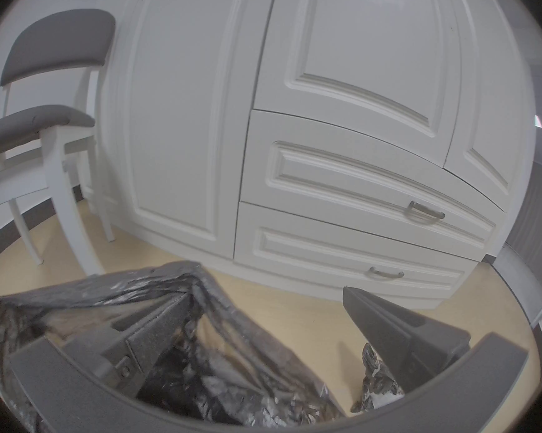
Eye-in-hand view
In the comparison between the surface at [304, 137] and the surface at [373, 272], the closer to the camera is the surface at [304, 137].
The picture puts the surface at [188, 252] at a depth of 18 in.
The Euclidean distance from the surface at [368, 173] to the surface at [188, 252] measures 20 in.
In this image, the depth of the surface at [245, 258] is roughly 16 in.
Looking through the camera, the surface at [368, 173] is about 11 in away.
The nearer to the camera, of the surface at [188, 136] and the surface at [145, 203], is the surface at [188, 136].
